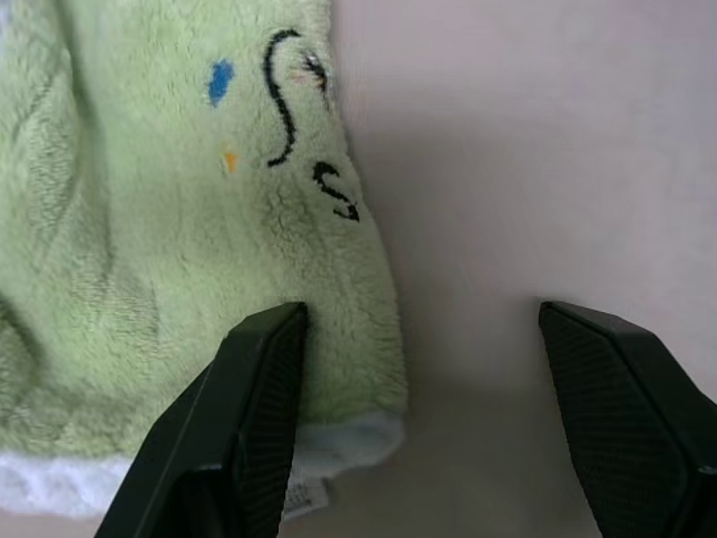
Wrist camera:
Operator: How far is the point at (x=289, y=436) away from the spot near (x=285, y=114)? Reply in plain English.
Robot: Roughly 59 mm in a straight line.
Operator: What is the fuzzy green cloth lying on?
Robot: A plain, pale surface
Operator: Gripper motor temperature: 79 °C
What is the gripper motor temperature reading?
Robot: 79 °C
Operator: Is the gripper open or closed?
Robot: The gripper is open, with a wide gap between its fingers.
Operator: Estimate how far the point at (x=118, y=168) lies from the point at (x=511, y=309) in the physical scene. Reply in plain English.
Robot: Just about 85 mm.
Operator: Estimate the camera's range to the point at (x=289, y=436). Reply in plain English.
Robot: 82 mm or so.
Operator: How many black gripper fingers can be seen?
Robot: Two
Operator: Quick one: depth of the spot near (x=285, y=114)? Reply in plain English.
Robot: Roughly 101 mm.
